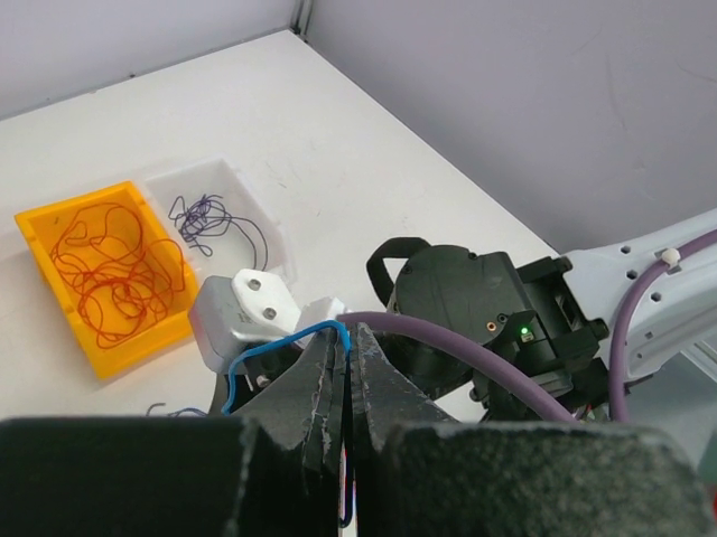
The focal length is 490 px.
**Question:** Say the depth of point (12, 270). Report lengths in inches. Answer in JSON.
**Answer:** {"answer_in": 20.4}

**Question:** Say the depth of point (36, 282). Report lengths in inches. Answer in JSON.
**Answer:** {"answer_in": 20.4}

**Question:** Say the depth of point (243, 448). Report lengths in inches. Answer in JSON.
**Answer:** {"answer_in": 1.3}

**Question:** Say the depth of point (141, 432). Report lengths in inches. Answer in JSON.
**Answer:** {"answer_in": 1.3}

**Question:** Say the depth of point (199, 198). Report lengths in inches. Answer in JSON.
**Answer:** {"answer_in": 23.7}

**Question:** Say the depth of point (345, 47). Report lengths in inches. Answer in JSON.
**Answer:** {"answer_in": 36.7}

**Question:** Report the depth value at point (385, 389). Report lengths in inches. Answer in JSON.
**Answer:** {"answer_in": 3.5}

